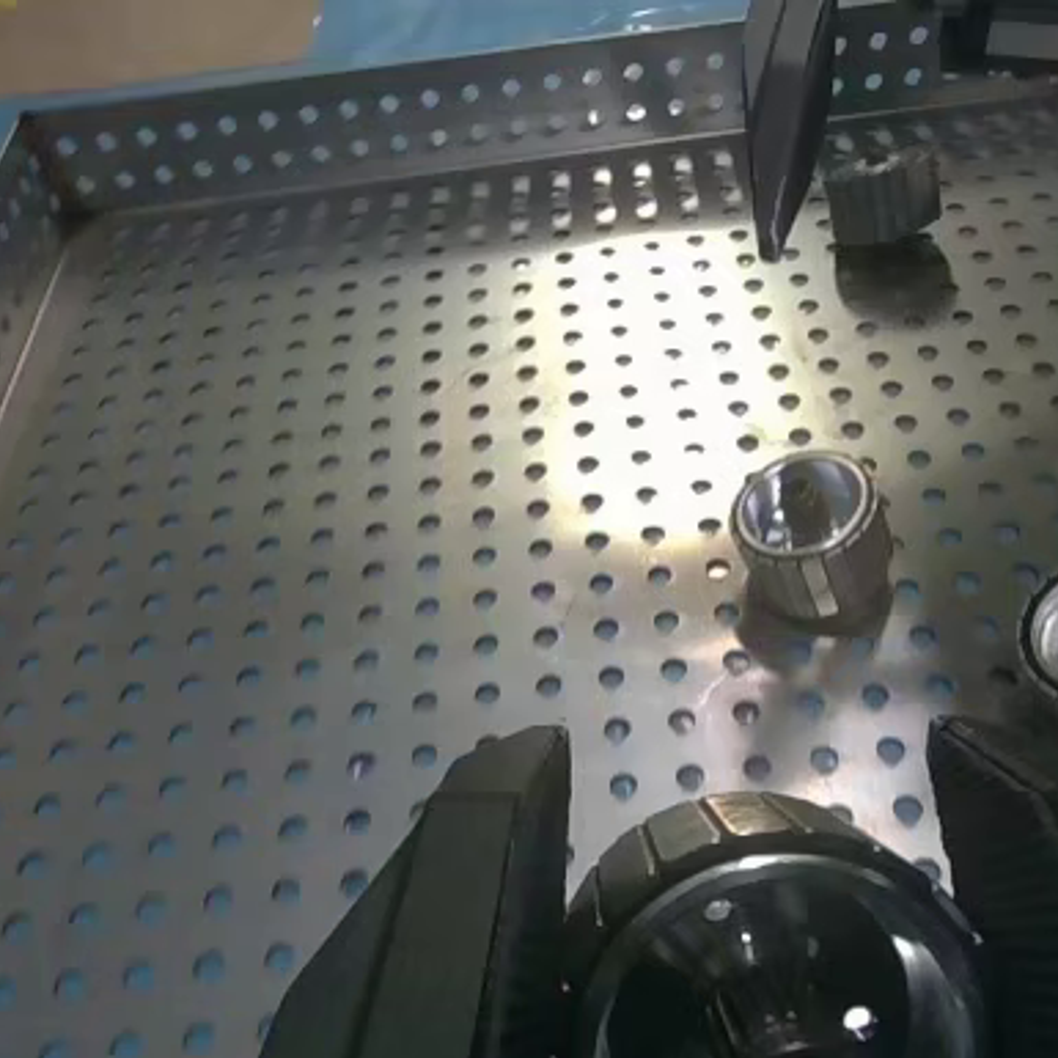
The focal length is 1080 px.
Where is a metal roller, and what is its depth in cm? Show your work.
Position in the image: (776, 1034)
Endpoints: (567, 1038), (987, 1038)
Size in the image = 987 - 567 = 420 px
Actual size ≈ 3.3 cm
Distance = focal length × actual size / size in the image = 1080 × 3.3 / 420 = 8.5 cm
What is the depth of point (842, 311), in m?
0.332
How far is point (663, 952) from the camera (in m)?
0.086
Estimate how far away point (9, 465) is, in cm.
33.2
